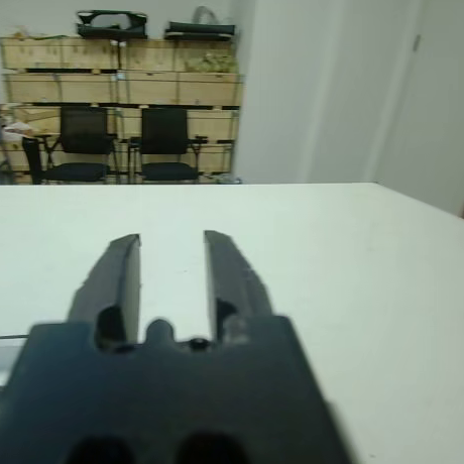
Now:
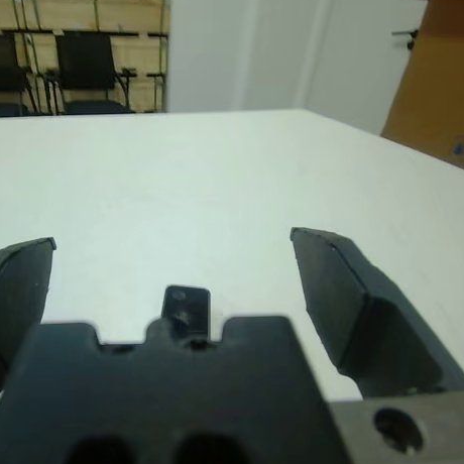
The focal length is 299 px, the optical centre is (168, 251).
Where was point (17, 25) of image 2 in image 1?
[110, 100]
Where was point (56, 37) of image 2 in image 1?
[142, 110]
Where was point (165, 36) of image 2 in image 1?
[237, 109]
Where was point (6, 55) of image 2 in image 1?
[99, 124]
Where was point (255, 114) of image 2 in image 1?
[324, 186]
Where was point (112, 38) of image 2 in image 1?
[188, 111]
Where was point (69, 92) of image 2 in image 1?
[147, 155]
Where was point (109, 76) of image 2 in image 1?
[183, 142]
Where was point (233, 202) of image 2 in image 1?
[298, 277]
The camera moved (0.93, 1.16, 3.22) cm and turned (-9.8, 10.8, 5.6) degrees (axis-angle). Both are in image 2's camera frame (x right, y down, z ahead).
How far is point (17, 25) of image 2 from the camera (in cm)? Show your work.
Match in image 1: (110, 100)
Lens distortion: small
With the camera's turn undone = (110, 100) rotated by (9.8, -10.8, -5.6) degrees = (17, 27)
Parallax in y = 27 − 25 = 2 px, too small to triangulate
Depth ≈ 219.7 cm
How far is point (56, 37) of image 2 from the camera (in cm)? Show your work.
Match in image 1: (142, 110)
Lens distortion: small
With the camera's turn undone = (142, 110) rotated by (9.8, -10.8, -5.6) degrees = (59, 40)
Parallax in x = 59 − 56 = 3 px, too small to triangulate
Depth ≈ 213.3 cm
